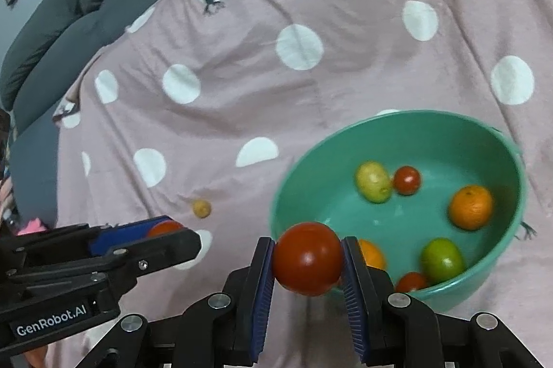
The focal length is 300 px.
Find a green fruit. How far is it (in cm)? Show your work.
Position in the image: (371, 176)
Edge pixels: (363, 162), (383, 202)
Apparent size = sqrt((383 - 363)**2 + (202 - 162)**2) = 45 px
True size ~ 4.6 cm
Depth = focal length * true size / apparent size = 300 * 4.6 / 45 = 30.7 cm
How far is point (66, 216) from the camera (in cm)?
48.4
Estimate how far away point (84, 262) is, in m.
0.094
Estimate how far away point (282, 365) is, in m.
0.180
